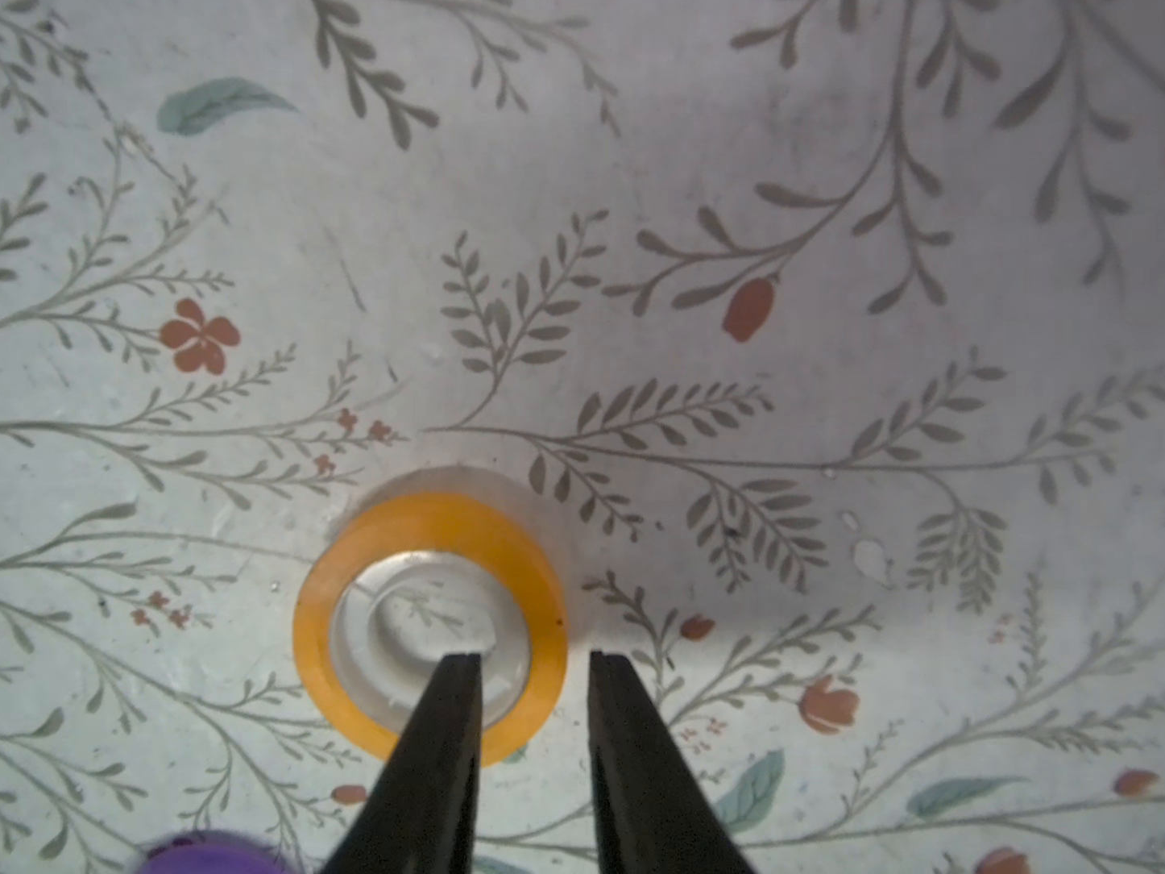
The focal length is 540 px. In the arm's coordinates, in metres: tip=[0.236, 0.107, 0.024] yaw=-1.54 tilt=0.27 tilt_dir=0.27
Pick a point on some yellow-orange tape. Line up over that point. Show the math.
Yellow-orange tape: pixel (423, 522)
Going straight down, the gripper lands at: (539, 641)
Error right in the image ~ -0.022 m
Error up in the image ~ 0.023 m
Image right, in the arm's axes = (cos(yaw), sin(yaw)) = (cos(-1.54), sin(-1.54)) = (0.031, -1.000)
Image up, in the arm's axes = (-sin(yaw), cos(yaw)) = (1.000, 0.031)
Move = error right * image right + error up * image up = -0.022 * (0.031, -1.000) + 0.023 * (1.000, 0.031) = (0.022, 0.023) m
New position = tip + move = (0.236, 0.107) + (0.022, 0.023) = (0.258, 0.130) m
Length of the move = sqrt(0.022**2 + 0.023**2) = 0.032 m
Lined up already (within 0.02 m)? 0.032 >= 0.02, so no
